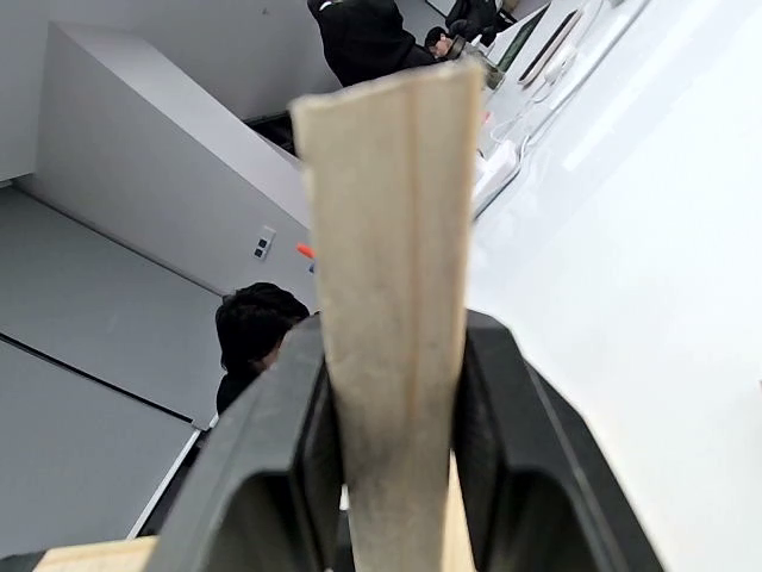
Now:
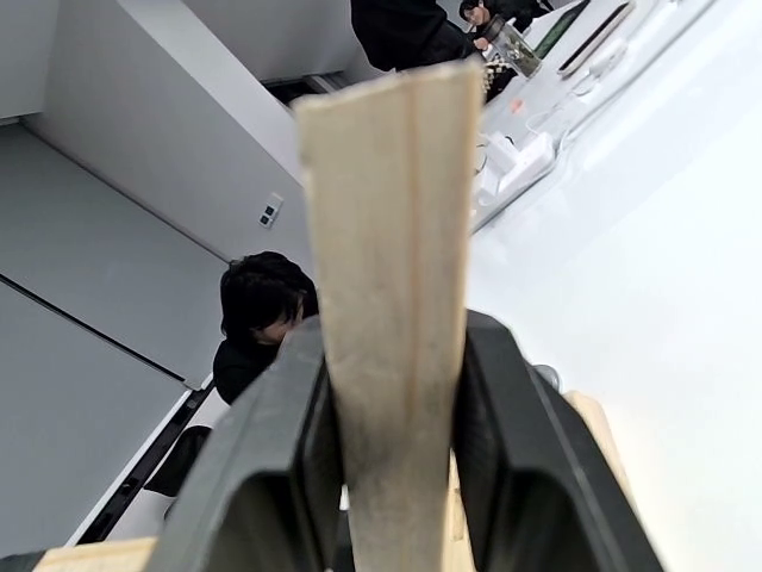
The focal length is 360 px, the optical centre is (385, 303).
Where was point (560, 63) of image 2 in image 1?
[520, 74]
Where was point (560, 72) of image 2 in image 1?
[520, 82]
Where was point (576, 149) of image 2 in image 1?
[537, 153]
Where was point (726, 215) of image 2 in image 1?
[668, 197]
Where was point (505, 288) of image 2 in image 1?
[483, 292]
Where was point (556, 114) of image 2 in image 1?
[519, 123]
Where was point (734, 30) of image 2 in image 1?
[668, 23]
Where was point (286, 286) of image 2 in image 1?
[279, 314]
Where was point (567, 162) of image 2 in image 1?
[530, 166]
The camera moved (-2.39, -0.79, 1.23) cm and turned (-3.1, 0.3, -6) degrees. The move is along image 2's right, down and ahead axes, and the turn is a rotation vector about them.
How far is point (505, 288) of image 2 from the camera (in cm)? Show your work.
In image 1: (483, 292)
Lens distortion: small
Corrected for the turn = (483, 292) rotated by (3.1, -0.3, 6) degrees = (483, 283)
Disparity in x = 483 - 505 = -22 px
Pixels from centre = 483 - 385 = 98 px
Depth = (focal length × move right - pixels from centre × move ahead) / disparity = (360 × (-2.39) - 98 × 1.23) / (-22) = (-860.4 - 120.54) / (-22) = -980.94 / (-22) = 44.6 cm
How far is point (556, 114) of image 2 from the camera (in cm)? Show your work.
In image 1: (519, 123)
Lens distortion: small
Corrected for the turn = (519, 123) rotated by (3.1, -0.3, 6) degrees = (540, 114)
Disparity in x = 540 - 556 = -16 px
Pixels from centre = 540 - 385 = 155 px
Depth = (focal length × move right - pixels from centre × move ahead) / disparity = (360 × (-2.39) - 155 × 1.23) / (-16) = (-860.4 - 190.65) / (-16) = -1051.05 / (-16) = 65.7 cm
